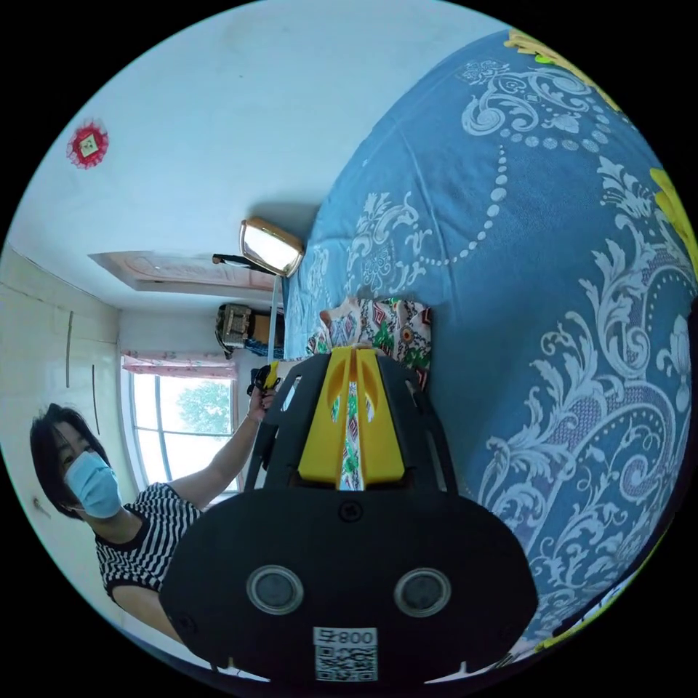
Q1. What's the distance to the spot at <414, 177> from the camera position?
A1. Somewhere near 11.1 in.

Q2. What's the distance to the spot at <451, 402> from the camera position?
A2. Somewhere near 8.9 in.

Q3. What's the distance to the spot at <262, 352> from the camera position?
A3. Somewhere near 117.7 in.

Q4. What's the distance to the spot at <496, 341> from the camera position?
A4. Somewhere near 7.0 in.

Q5. What's the distance to the spot at <355, 241> from the camera position?
A5. Somewhere near 19.0 in.

Q6. What's the distance to the spot at <251, 291> from the camera position?
A6. Somewhere near 90.5 in.

